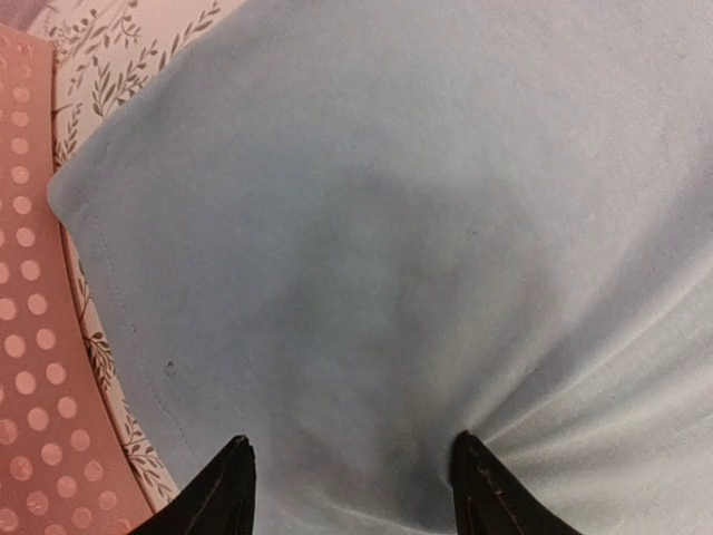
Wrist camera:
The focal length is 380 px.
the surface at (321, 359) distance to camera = 10 centimetres
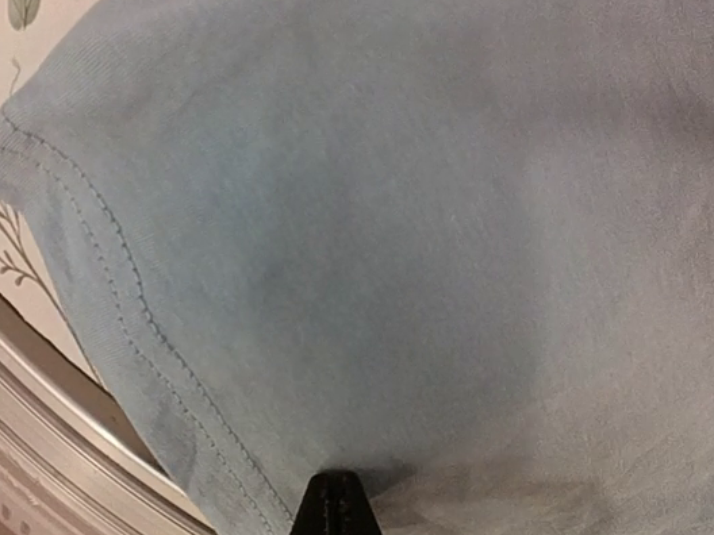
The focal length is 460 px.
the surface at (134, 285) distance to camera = 8 centimetres
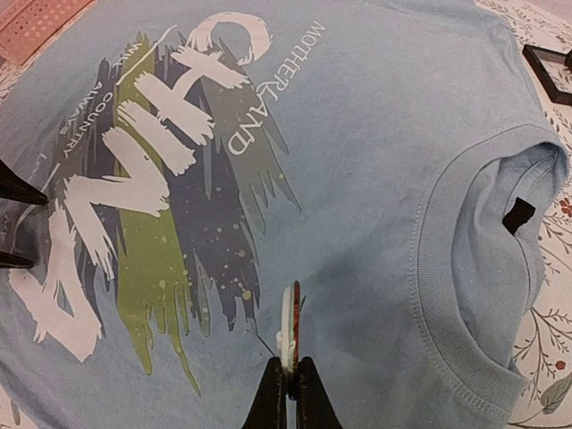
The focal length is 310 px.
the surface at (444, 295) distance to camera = 13 centimetres
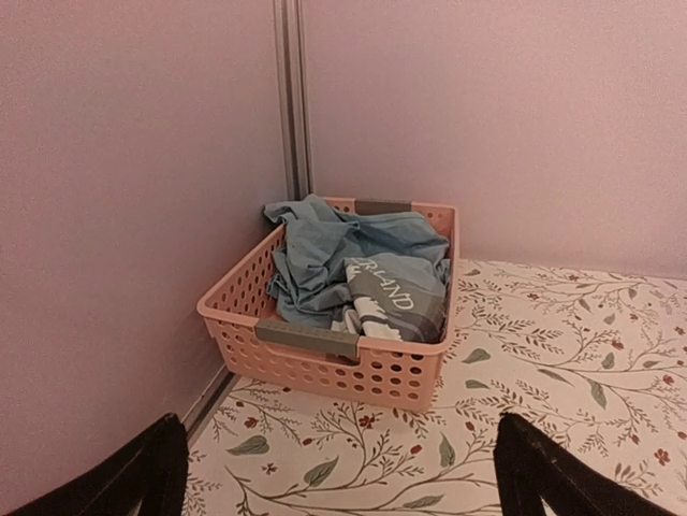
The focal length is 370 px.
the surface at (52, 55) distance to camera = 16 centimetres
